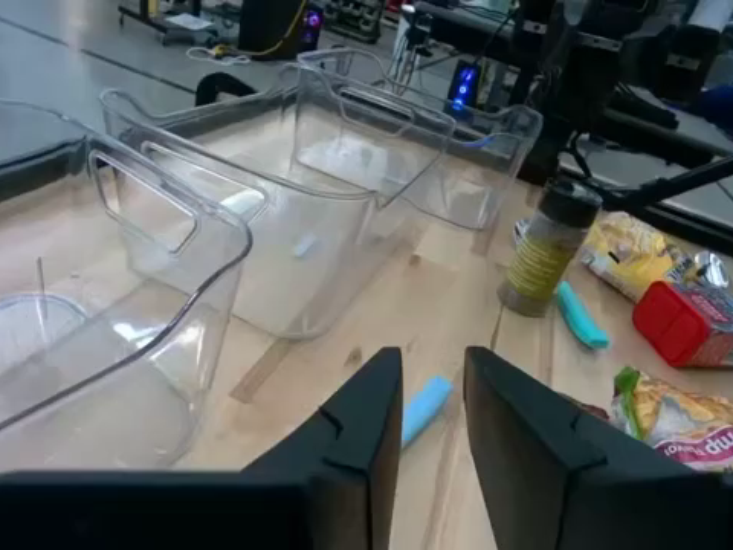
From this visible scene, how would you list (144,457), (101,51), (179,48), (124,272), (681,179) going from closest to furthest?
(144,457) < (124,272) < (681,179) < (101,51) < (179,48)

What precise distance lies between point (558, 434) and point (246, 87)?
25.39 inches

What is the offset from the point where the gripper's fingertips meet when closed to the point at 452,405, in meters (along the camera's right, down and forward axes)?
(0.037, 0.059, 0.186)

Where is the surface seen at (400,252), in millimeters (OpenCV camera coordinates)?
(31, -19, 434)

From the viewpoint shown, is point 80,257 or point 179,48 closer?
point 80,257

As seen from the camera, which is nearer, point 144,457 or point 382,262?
point 144,457

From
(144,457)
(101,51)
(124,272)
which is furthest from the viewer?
(101,51)

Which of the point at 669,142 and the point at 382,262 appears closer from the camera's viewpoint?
the point at 382,262

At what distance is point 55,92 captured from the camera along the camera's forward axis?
2787 mm

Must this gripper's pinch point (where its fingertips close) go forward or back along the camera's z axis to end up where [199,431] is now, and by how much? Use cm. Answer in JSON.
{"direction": "forward", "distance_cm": 13.3}

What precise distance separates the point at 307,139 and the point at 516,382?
49.3 centimetres

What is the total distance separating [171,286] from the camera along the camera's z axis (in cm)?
32.9

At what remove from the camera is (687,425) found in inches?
10.57

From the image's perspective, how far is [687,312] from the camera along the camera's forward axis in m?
0.38

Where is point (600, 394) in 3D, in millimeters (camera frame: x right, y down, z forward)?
(163, 83, 334)

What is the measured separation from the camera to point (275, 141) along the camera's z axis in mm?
585

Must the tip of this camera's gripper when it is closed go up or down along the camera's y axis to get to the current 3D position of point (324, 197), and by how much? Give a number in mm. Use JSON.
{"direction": "up", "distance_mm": 59}

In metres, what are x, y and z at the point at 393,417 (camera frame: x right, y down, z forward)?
(0.004, 0.022, 0.077)

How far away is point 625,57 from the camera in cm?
42.3

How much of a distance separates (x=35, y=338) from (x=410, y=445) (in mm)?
206

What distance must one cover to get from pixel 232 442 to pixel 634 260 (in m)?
0.40

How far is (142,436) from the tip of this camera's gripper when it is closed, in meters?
0.18

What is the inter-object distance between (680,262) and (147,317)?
46.7 centimetres

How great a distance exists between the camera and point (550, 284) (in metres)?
0.39

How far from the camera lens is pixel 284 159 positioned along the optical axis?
54.8cm

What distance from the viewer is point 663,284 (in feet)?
1.32

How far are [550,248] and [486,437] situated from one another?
305 mm
